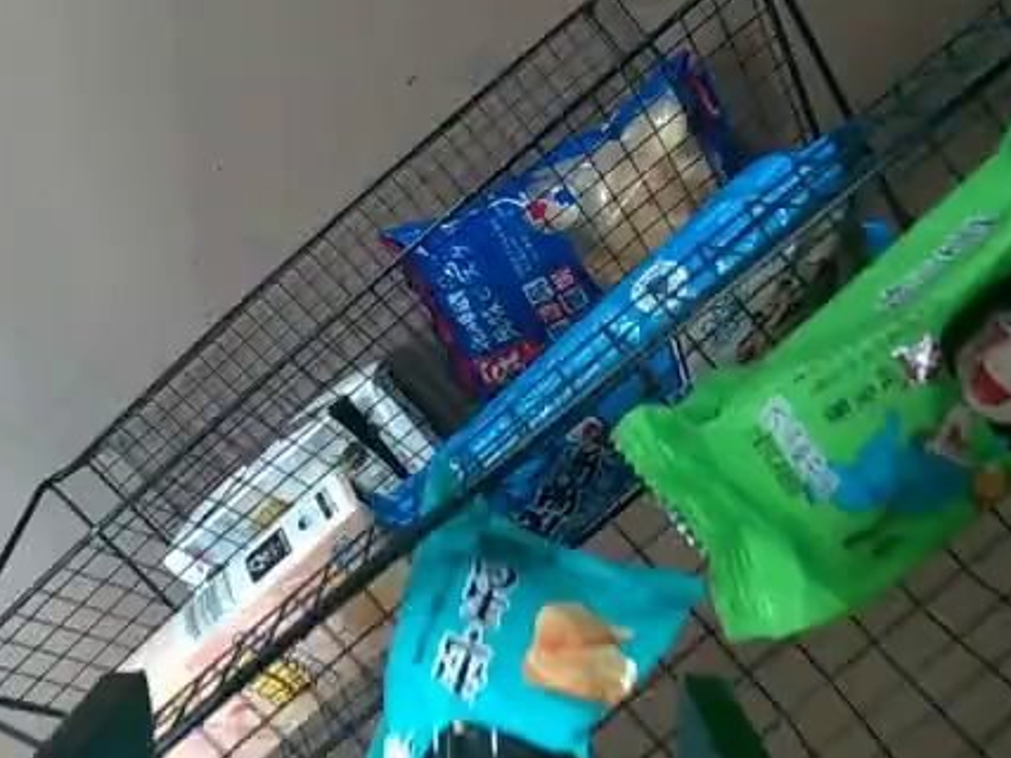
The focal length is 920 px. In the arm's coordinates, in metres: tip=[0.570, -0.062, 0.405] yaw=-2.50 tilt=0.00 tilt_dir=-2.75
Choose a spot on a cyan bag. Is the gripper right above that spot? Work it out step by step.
Cyan bag: at (469, 740)
Going straight down, the gripper lands at: (423, 668)
Gap right in the image ≈ 0.008 m
Gap up in the image ≈ -0.012 m
Image right, in the arm's axes = (cos(yaw), sin(yaw)) = (cos(-2.50), sin(-2.50)) = (-0.801, -0.598)
Image up, in the arm's axes = (-sin(yaw), cos(yaw)) = (0.598, -0.801)
Move = gap right · image right + gap up · image up = 0.008 · (-0.801, -0.598) + (-0.012) · (0.598, -0.801) = (-0.014, 0.005) m
Target = tip + move = (0.570, -0.062) + (-0.014, 0.005) = (0.556, -0.057) m
Length of the move = √((-0.014)² + 0.005²) = 0.015 m
Lined up (within 0.02 m)? 0.015 < 0.02, so yes
